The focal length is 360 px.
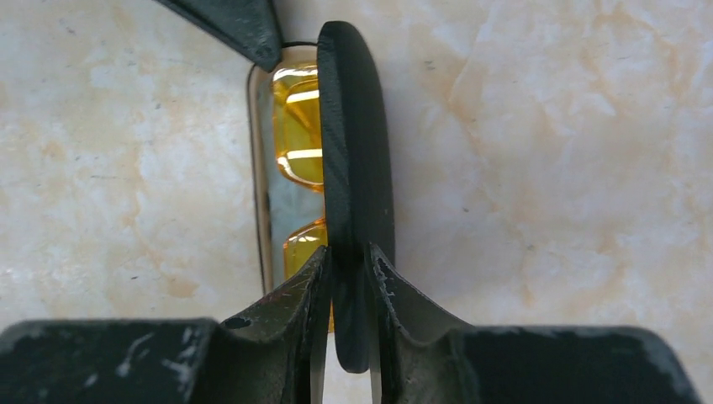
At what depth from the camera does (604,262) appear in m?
0.223

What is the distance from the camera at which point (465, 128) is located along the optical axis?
0.698ft

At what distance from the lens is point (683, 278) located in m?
0.223

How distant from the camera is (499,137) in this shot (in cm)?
21.3

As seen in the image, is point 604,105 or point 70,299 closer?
point 604,105

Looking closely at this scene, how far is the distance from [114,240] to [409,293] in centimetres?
21.2

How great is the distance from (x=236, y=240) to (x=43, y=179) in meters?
0.125

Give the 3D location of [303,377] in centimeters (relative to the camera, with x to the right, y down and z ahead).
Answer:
(-1.2, 3.9, 8.2)

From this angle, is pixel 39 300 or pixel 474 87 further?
pixel 39 300

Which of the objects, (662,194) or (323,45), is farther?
(662,194)

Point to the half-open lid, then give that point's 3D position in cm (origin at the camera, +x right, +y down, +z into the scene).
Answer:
(354,144), at (-0.1, -2.5, 15.2)

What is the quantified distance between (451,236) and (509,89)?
9.2 centimetres

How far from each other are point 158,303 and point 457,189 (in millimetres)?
202

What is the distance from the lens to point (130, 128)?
21.7cm

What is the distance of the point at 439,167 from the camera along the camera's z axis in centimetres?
21.6

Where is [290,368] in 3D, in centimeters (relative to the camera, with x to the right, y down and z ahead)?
(-1.2, 2.9, 6.5)

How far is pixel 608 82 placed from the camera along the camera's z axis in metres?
0.208

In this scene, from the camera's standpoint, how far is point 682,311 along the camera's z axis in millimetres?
226
